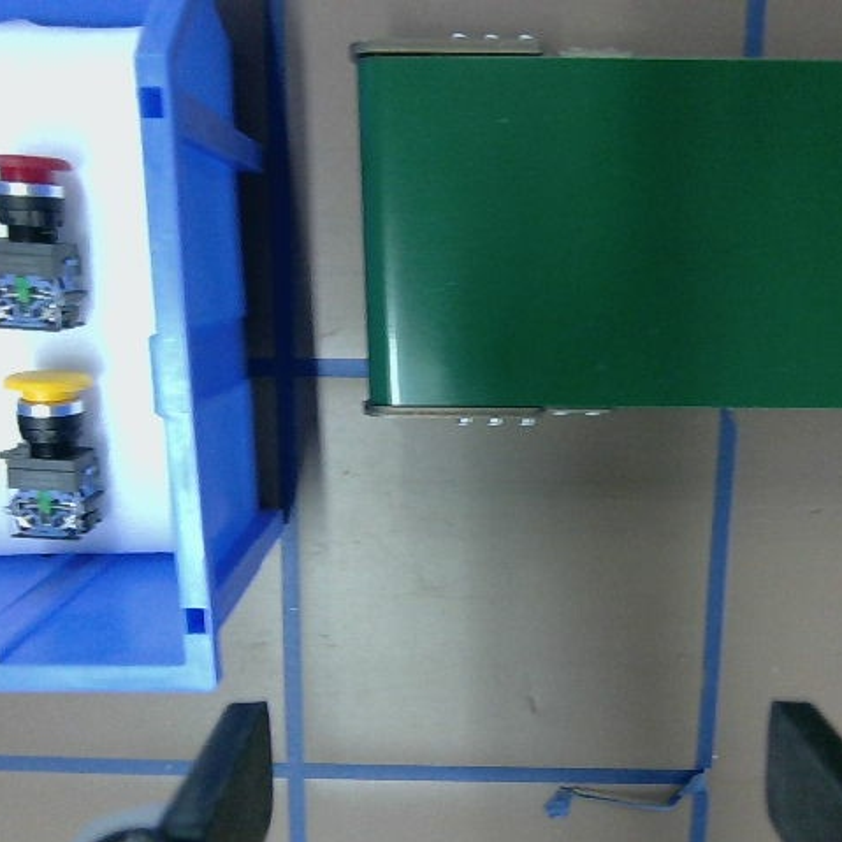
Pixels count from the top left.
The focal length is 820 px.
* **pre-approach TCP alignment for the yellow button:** left 21.0 cm; up 5.1 cm
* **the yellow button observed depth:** 37.9 cm
